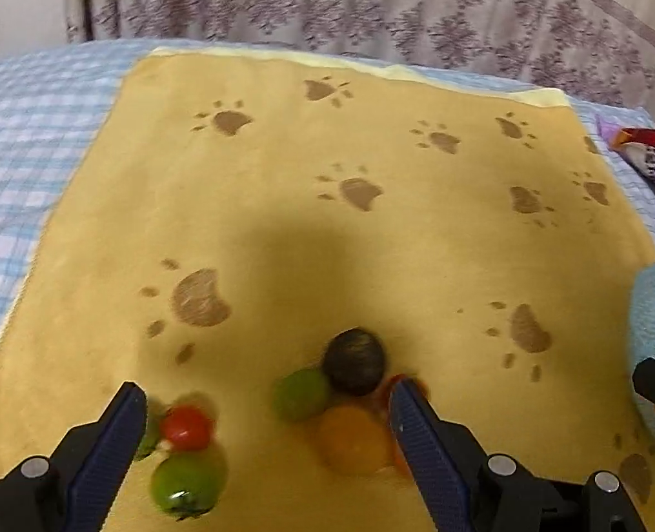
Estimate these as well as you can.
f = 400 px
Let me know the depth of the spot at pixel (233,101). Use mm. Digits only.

408

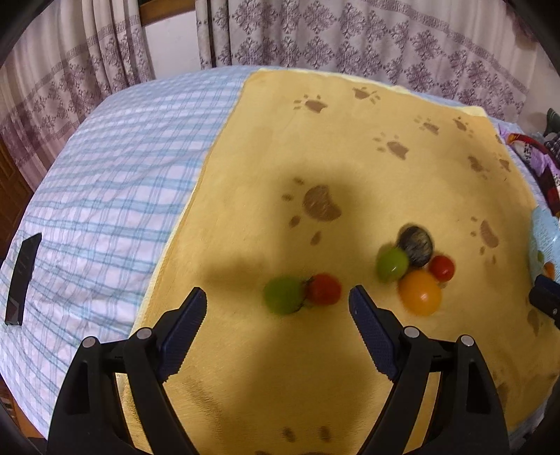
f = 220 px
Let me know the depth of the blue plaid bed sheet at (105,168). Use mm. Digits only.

252

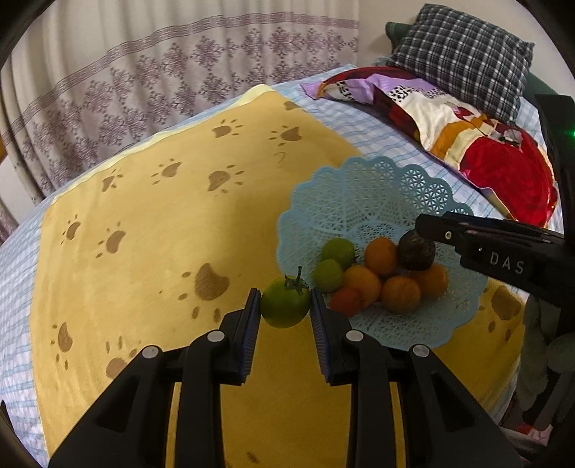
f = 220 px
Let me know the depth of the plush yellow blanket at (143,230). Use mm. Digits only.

273

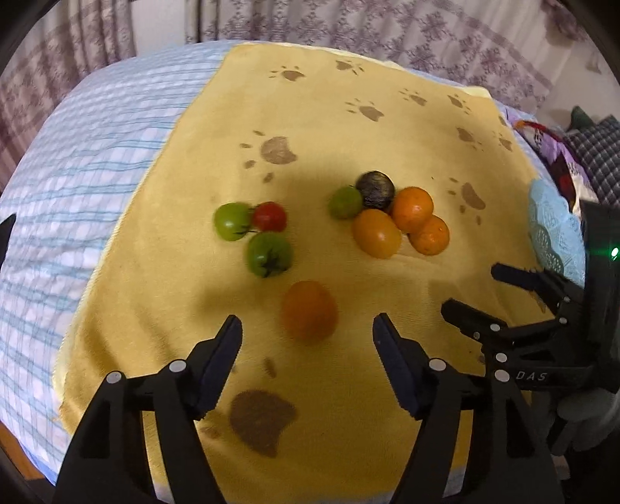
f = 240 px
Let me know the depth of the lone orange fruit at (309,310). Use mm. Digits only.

140

